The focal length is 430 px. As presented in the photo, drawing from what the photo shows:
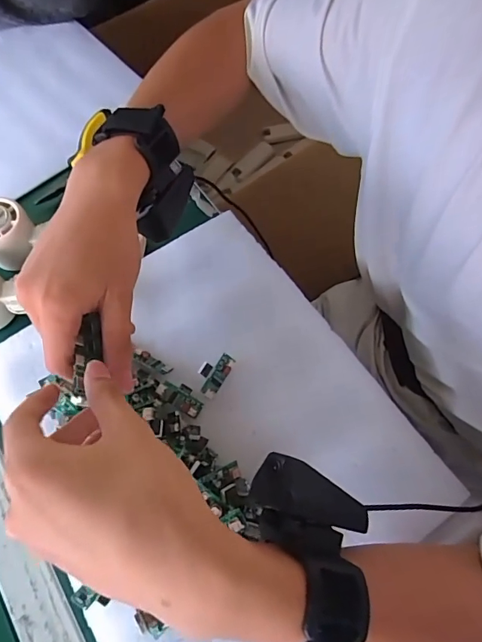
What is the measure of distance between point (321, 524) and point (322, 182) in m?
0.454

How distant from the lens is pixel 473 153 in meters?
0.246

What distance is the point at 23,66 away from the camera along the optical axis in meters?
0.579

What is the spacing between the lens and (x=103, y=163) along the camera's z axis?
11.23 inches

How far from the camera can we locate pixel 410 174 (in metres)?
0.287

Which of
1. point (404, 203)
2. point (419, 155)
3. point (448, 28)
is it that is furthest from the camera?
point (404, 203)

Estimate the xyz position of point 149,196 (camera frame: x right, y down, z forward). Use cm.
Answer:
(-7.1, -9.6, 33.4)

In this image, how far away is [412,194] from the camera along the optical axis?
29.4 cm

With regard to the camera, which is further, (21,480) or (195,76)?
(195,76)

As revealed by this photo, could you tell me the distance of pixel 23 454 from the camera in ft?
0.654

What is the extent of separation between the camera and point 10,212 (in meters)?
0.427

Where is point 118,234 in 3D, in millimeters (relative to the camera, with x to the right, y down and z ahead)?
(-81, -58, 289)

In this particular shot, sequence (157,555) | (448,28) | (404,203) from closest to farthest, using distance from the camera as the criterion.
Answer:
(157,555) → (448,28) → (404,203)

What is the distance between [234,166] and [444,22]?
718 mm

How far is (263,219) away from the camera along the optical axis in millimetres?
584

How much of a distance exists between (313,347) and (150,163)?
0.196 metres

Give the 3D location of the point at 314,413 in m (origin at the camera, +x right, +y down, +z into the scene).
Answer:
(0.060, 0.076, 0.353)

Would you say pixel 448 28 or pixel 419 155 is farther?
pixel 419 155

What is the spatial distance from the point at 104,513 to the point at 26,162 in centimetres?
49.5

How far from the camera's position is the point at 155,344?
1.271 ft

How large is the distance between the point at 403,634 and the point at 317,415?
160mm

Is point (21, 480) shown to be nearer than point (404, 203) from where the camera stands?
Yes

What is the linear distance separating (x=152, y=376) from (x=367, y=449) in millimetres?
182
